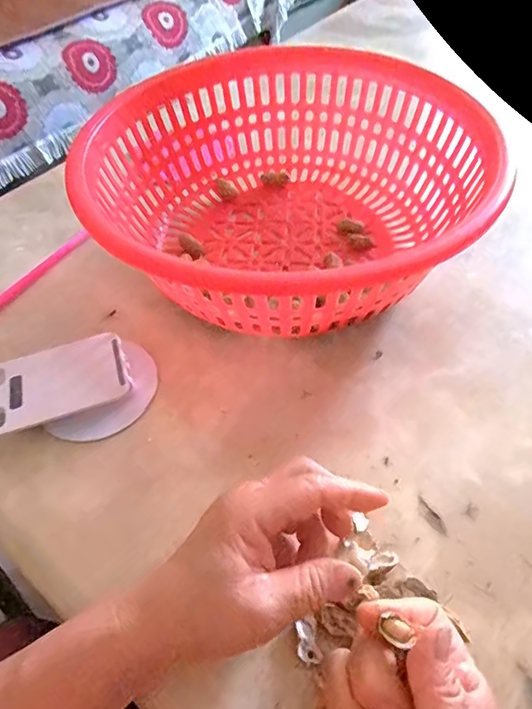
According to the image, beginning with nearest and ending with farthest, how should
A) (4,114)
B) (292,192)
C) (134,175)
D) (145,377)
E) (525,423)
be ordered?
(525,423) < (145,377) < (134,175) < (292,192) < (4,114)

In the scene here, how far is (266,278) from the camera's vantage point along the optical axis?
29.0cm

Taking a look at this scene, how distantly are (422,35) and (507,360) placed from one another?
718 mm

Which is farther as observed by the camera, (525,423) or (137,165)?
(137,165)

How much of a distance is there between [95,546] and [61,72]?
112.7 centimetres

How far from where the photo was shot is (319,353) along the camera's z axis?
1.277 feet

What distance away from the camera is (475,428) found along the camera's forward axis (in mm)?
342

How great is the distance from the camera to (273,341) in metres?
0.40

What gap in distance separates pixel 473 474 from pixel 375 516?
7.5 cm

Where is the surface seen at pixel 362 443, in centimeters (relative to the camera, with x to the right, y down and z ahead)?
(7.0, 6.4, 34.1)

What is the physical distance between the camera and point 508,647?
259 millimetres

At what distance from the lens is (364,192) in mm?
511

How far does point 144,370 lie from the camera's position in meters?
0.39

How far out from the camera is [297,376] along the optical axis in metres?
0.38

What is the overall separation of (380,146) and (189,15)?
3.292 feet

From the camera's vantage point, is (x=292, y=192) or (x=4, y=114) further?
(x=4, y=114)

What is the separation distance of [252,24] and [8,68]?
65.9 cm

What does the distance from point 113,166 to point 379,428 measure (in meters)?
0.32

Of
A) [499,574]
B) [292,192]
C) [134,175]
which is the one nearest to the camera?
[499,574]

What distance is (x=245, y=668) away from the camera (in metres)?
0.26

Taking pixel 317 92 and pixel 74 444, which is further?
pixel 317 92

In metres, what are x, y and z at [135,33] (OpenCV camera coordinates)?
(-0.306, -0.755, 1.126)

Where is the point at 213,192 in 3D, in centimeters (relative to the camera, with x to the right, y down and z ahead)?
(-5.8, -18.0, 52.8)
